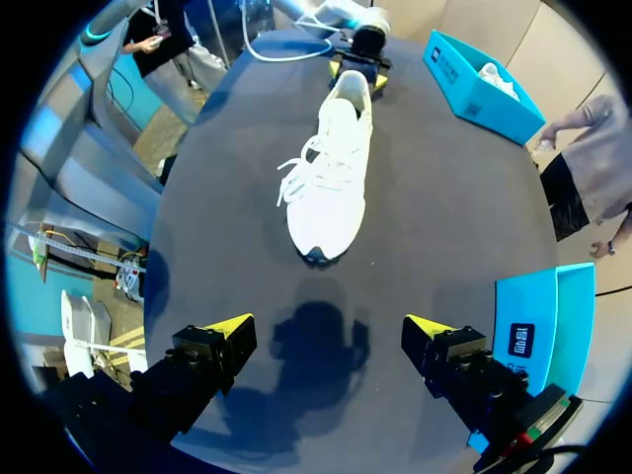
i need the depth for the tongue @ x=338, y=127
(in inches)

9.8 in

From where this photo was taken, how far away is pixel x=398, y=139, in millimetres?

349 mm

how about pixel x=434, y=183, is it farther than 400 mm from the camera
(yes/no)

no

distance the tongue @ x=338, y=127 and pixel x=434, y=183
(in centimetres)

19.9 cm

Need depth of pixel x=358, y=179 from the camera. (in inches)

9.9 in

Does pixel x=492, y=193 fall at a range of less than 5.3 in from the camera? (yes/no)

no

